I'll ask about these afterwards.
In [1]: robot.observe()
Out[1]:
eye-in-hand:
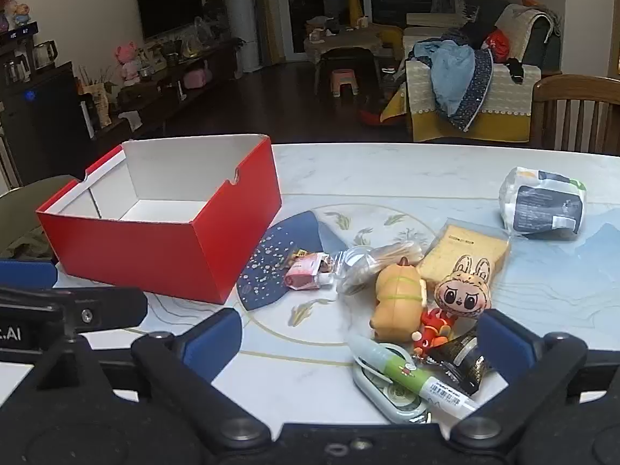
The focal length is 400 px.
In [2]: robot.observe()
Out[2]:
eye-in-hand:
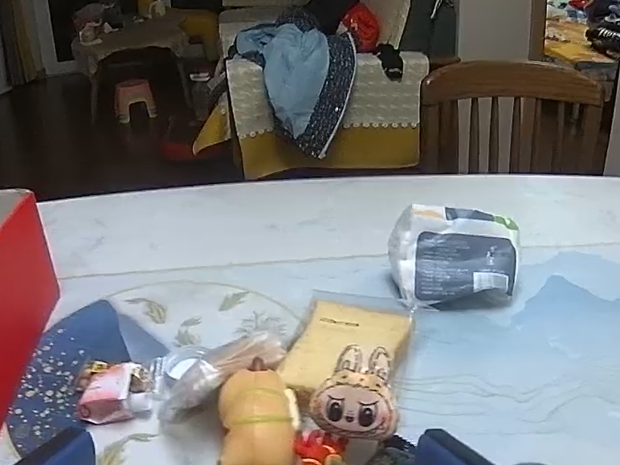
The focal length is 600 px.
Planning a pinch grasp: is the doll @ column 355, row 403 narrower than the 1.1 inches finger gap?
nope

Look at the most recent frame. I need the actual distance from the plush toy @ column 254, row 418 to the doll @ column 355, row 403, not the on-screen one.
~2.3 inches

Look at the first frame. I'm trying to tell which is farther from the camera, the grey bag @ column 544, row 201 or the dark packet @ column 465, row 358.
the grey bag

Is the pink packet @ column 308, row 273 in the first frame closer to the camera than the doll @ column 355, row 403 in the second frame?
nope

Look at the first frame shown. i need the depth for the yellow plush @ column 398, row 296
~13.8 inches

